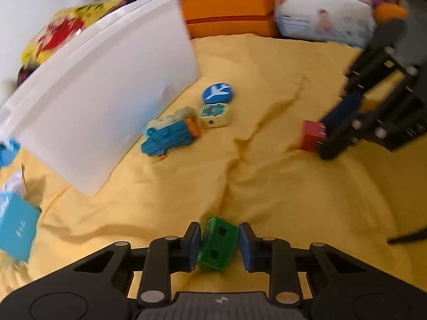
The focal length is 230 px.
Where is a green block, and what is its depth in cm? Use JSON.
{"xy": [218, 245], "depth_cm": 15.5}
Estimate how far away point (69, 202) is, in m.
0.24
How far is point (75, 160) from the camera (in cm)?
20.1
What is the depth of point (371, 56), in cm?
14.9
